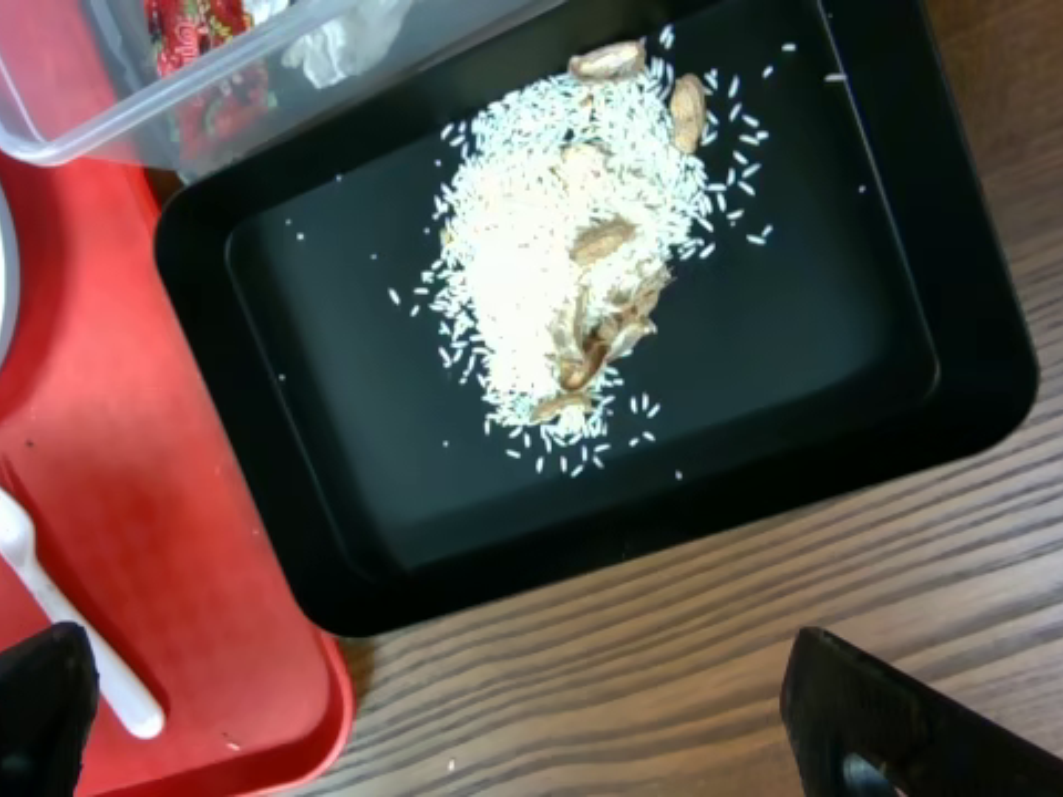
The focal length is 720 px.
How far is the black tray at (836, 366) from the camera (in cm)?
24.7
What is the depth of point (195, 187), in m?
0.267
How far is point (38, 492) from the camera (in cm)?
34.1
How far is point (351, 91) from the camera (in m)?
0.267
